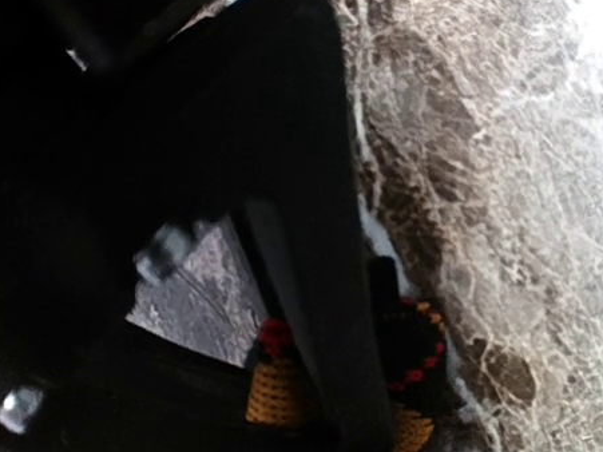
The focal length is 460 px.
Depth check: which is nearer the camera, the spot at pixel (276, 72) or the spot at pixel (436, 348)?
spot at pixel (276, 72)
For this image, determine the depth of the spot at pixel (591, 365). Measure in centimeters. Roughly is fine. Just the number.
8
So how much further back is the spot at pixel (211, 240) than the spot at pixel (326, 250), then in centimeters? Roughly is fine. Just the number.
7
